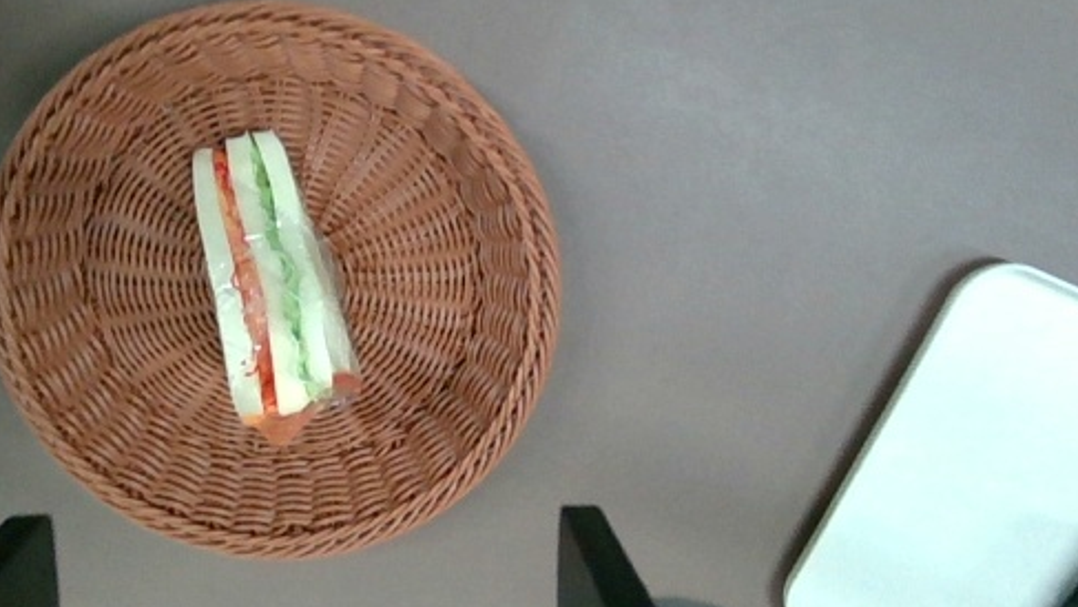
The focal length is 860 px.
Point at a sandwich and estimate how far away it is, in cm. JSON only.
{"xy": [271, 280], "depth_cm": 39.5}
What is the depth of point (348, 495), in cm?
48.4
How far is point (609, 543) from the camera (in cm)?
13.2
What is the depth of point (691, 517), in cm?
53.3
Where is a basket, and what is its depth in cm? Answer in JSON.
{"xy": [69, 362], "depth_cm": 46.8}
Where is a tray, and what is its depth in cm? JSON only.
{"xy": [975, 517], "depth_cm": 53.3}
